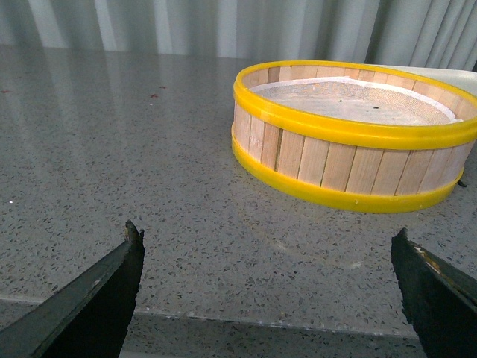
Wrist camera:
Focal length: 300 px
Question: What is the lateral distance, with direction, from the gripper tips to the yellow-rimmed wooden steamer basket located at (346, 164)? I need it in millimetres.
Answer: 66 mm right, roughly.

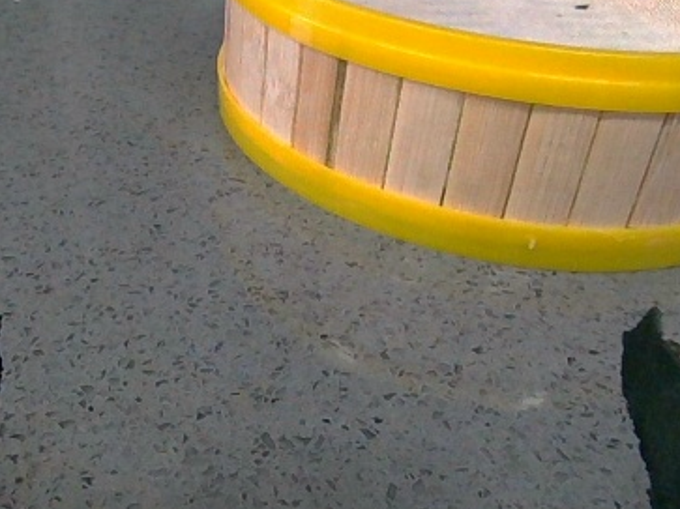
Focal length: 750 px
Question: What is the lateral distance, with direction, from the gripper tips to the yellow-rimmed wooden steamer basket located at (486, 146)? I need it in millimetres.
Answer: 60 mm right, roughly.

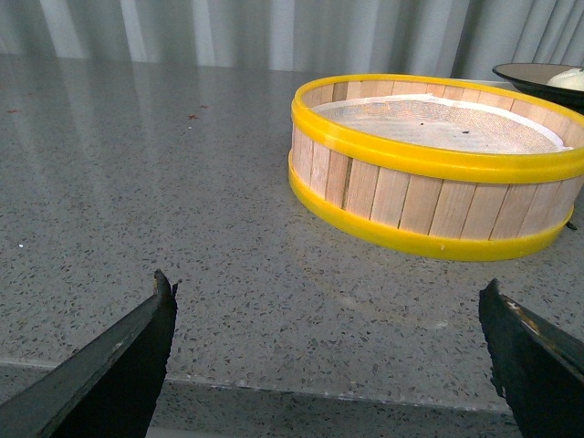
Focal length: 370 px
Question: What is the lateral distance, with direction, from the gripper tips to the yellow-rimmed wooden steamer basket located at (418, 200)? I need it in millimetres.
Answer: 63 mm right, roughly.

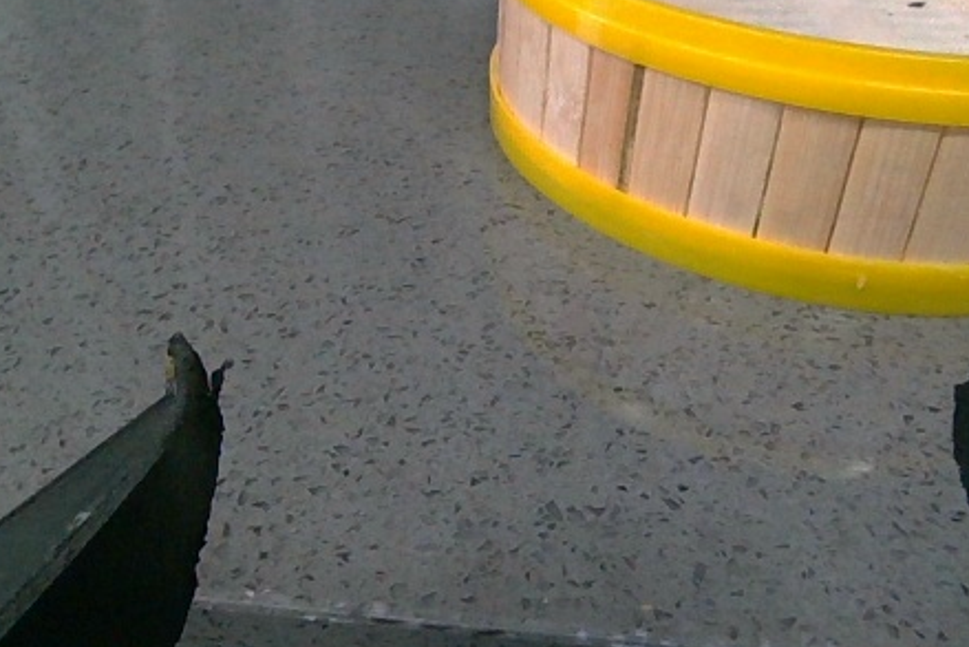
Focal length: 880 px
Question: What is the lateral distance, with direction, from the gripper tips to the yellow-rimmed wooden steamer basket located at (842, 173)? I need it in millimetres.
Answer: 71 mm right, roughly.

